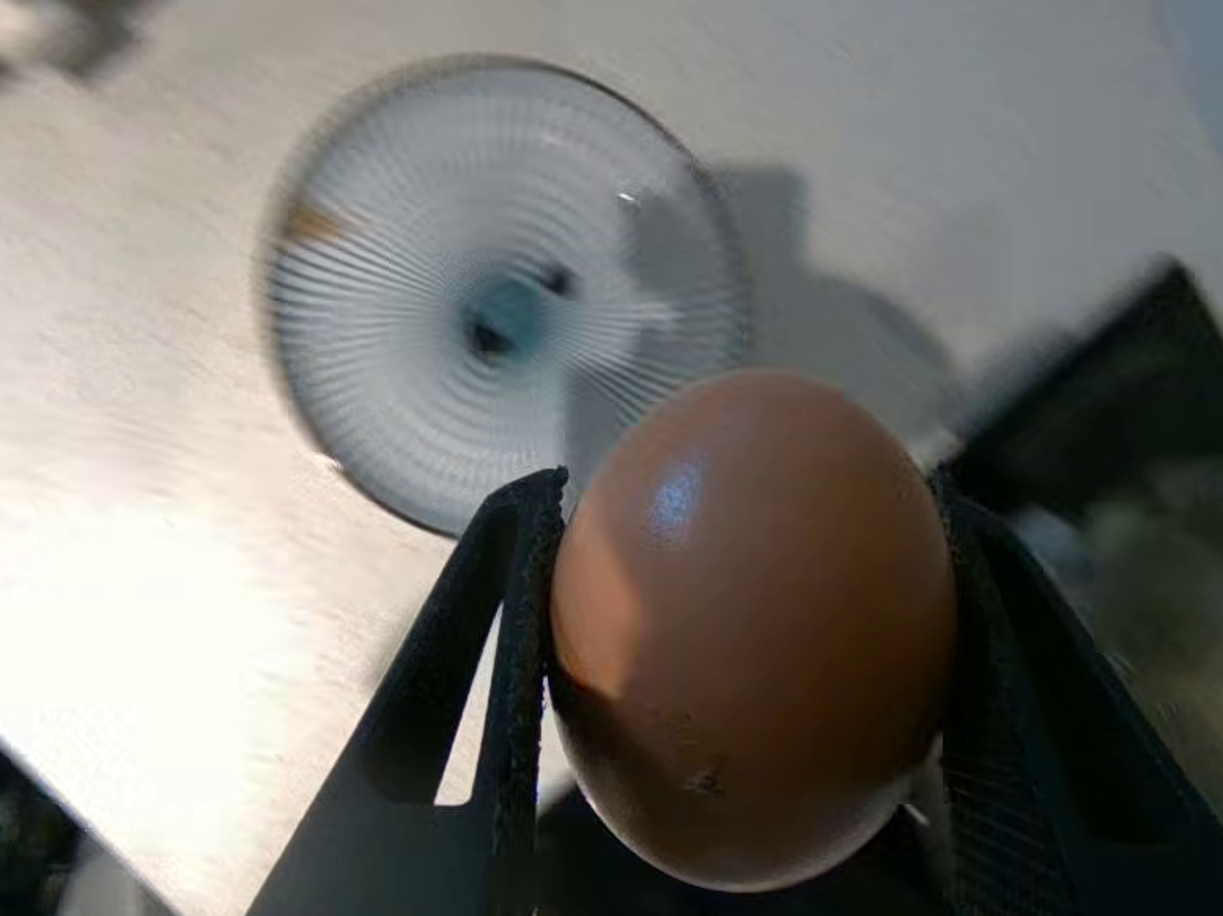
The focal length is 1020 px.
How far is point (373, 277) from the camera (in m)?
0.383
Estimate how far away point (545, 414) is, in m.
0.405
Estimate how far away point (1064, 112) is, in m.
0.447
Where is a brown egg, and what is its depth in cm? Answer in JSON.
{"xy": [756, 586], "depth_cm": 9.0}
